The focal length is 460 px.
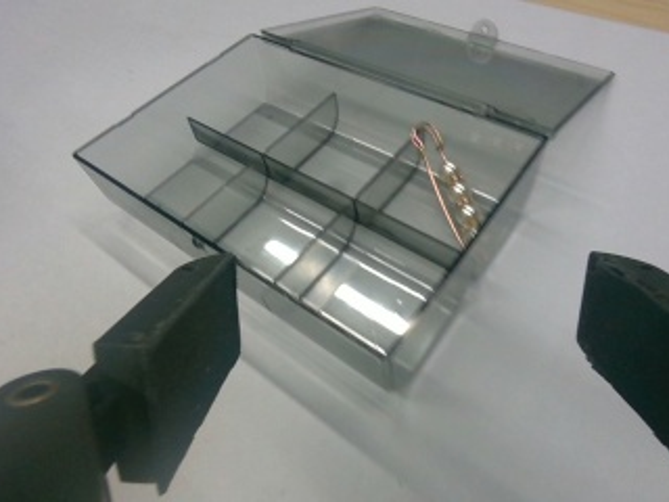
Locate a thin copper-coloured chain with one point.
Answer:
(448, 189)

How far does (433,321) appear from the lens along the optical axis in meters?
0.170

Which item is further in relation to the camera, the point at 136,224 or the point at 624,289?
the point at 136,224

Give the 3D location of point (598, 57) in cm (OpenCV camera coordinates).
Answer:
(17.5, -12.8, 28.6)

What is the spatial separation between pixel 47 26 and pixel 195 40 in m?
0.153

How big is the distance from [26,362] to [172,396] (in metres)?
0.181

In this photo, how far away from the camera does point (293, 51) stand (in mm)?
258

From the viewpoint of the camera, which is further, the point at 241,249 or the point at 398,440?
the point at 241,249

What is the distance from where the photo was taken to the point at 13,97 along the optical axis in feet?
1.148

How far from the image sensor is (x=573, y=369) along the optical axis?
17.2 cm

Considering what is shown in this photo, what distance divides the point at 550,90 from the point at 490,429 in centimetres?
21.2

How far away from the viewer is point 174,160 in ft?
0.878

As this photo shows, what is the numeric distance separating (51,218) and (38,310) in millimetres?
63

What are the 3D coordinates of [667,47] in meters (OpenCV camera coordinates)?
(0.219, -0.134, 0.282)

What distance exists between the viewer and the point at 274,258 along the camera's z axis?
8.81 inches

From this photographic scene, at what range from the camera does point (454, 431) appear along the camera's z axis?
0.543 ft

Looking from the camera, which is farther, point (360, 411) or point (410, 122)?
point (410, 122)

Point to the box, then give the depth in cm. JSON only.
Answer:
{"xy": [312, 245], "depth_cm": 22.4}

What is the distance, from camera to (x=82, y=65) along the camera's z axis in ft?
1.195
